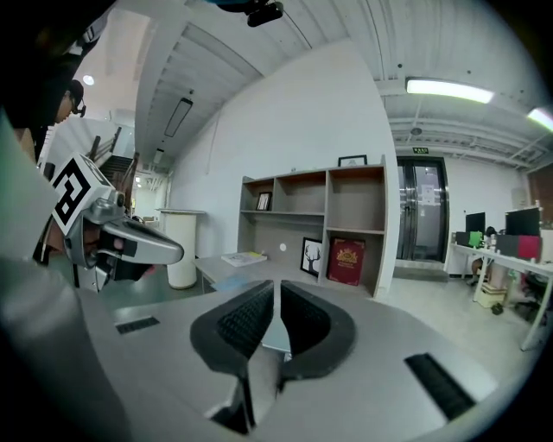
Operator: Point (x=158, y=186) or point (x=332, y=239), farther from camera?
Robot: point (x=158, y=186)
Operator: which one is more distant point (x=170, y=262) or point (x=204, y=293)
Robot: point (x=204, y=293)
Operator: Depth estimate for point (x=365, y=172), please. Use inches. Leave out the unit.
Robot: 20.4
